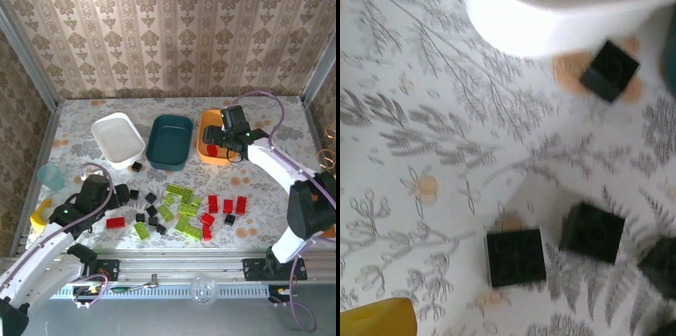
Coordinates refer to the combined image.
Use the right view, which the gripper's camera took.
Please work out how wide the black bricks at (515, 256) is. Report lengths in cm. 3.1 centimetres.
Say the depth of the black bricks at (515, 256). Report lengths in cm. 18.8 centimetres.
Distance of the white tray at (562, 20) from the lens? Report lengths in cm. 19.1 centimetres.
